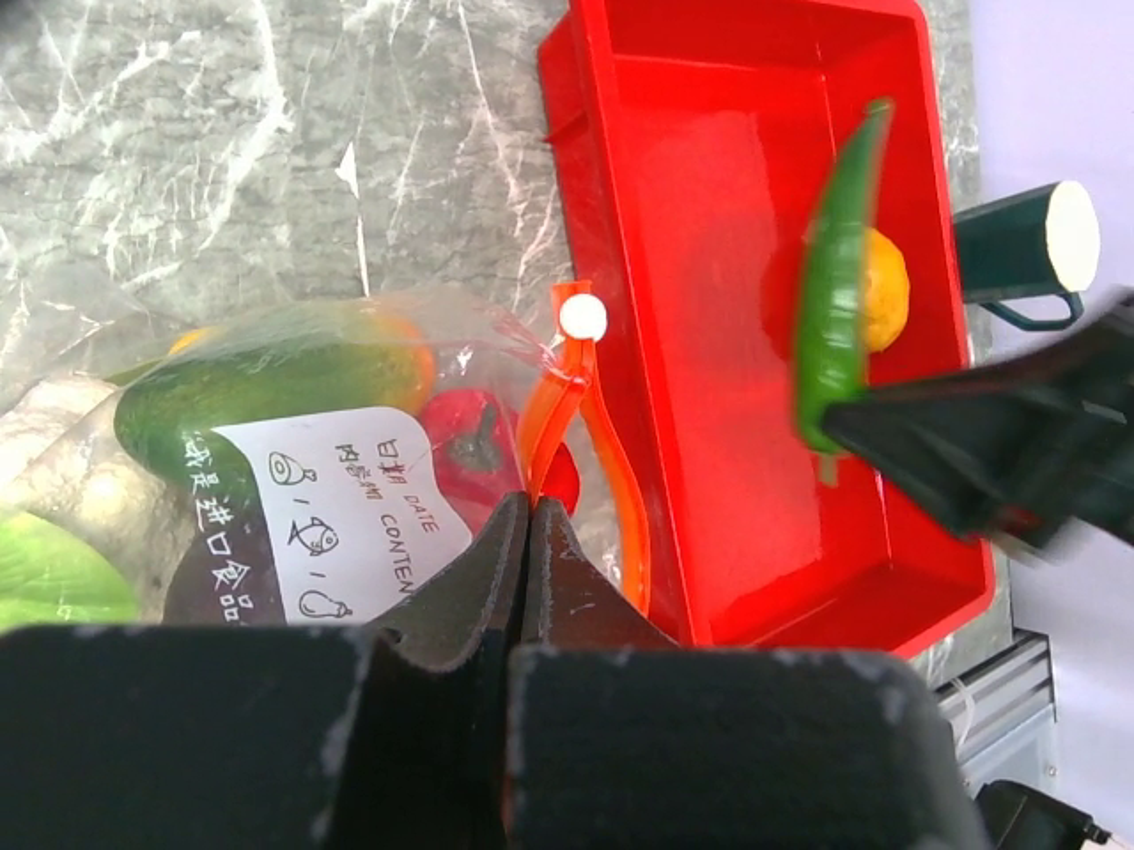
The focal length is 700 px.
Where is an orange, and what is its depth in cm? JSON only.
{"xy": [888, 282], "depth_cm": 48.0}
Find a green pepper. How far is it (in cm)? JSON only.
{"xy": [833, 323], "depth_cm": 30.0}
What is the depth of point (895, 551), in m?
0.558
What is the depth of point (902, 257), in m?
0.497
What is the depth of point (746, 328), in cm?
48.4
